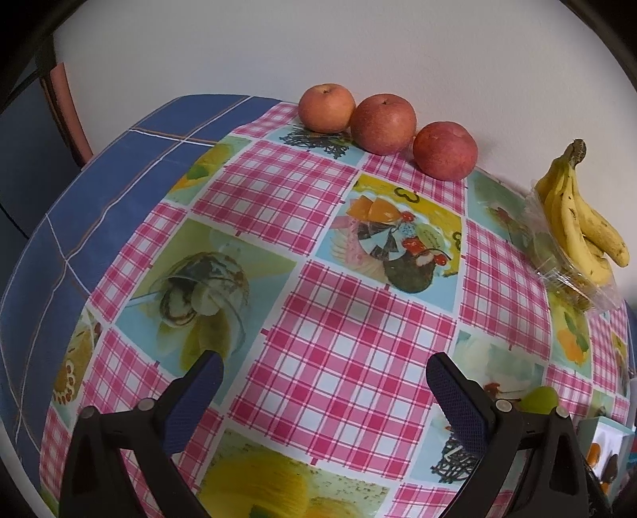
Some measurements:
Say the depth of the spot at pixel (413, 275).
17.5 centimeters
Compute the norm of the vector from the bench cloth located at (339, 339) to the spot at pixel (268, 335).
4.5 centimeters
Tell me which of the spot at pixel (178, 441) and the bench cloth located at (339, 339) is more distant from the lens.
the bench cloth located at (339, 339)
